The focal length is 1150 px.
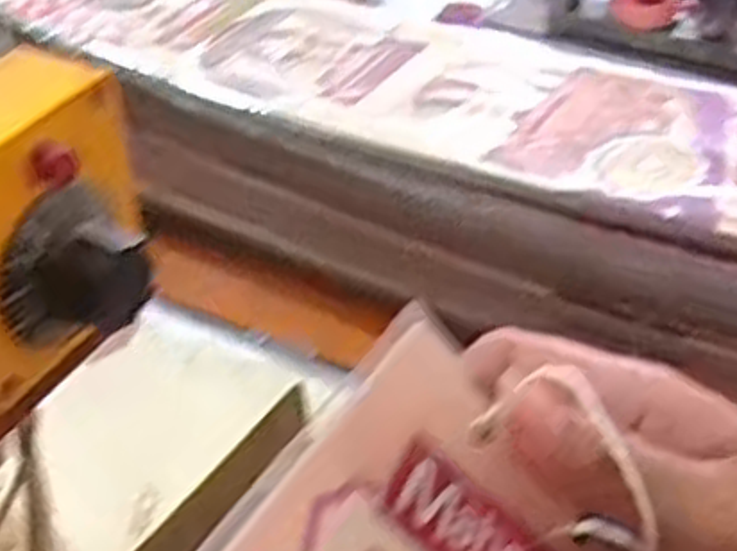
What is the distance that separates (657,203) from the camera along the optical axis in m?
0.492

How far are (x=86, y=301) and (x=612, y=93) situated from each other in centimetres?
34.4

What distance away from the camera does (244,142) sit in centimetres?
62.2

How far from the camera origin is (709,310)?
1.604 feet

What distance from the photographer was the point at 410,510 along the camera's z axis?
1.029 feet

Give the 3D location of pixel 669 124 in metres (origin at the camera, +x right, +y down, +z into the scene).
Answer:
(0.143, -0.072, 0.540)

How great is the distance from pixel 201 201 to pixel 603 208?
255mm

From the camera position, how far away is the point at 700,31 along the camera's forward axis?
8.657 ft

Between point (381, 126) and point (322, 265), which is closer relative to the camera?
point (381, 126)

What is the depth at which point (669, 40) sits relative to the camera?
2821 millimetres

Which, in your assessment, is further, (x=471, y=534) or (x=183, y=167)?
(x=183, y=167)

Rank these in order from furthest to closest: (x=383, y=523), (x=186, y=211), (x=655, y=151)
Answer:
(x=186, y=211) → (x=655, y=151) → (x=383, y=523)

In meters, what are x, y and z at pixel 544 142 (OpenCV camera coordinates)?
(0.083, -0.062, 0.535)

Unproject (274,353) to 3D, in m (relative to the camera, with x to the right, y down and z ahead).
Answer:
(-0.049, 0.040, 0.596)

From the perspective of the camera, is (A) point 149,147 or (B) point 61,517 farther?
(A) point 149,147

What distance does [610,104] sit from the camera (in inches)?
22.51

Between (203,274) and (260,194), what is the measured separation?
76 millimetres

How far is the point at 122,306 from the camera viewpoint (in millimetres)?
324

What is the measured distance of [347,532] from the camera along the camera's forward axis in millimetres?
303

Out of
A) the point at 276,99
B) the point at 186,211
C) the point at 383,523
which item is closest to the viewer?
the point at 383,523

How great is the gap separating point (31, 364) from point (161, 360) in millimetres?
285

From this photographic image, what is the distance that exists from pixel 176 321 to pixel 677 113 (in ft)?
0.936

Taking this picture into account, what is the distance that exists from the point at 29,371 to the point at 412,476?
0.110m
